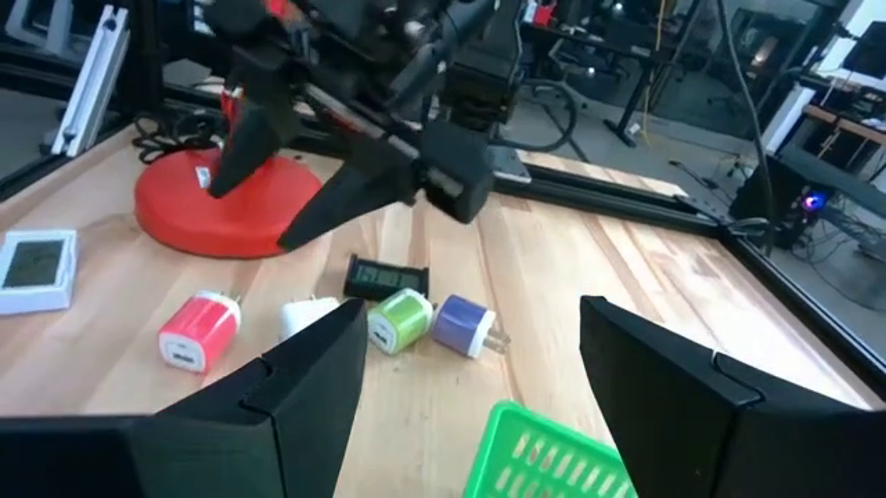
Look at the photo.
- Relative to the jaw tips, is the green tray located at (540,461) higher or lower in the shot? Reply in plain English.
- The green tray located at (540,461) is lower in the shot.
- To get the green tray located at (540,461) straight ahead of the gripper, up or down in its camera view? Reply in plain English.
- Head down to aim at the green tray.
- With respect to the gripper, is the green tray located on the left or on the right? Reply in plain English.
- Right.
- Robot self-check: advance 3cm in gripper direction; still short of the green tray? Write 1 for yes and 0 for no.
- 1
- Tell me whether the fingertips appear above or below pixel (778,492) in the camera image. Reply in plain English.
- The fingertips appear above pixel (778,492) in the camera image.
